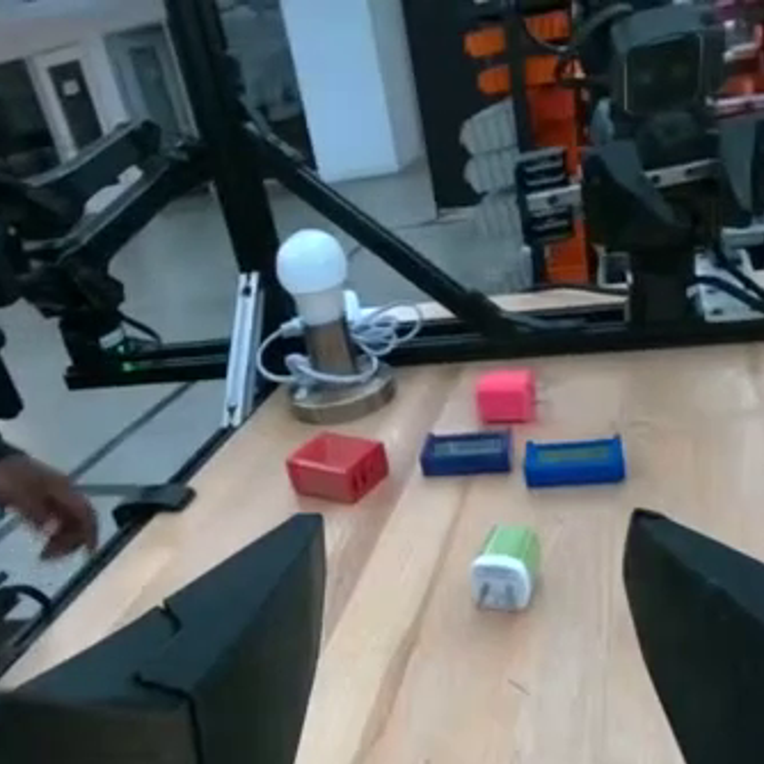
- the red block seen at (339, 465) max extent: 6.8 cm
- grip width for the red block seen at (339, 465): 4.8 cm
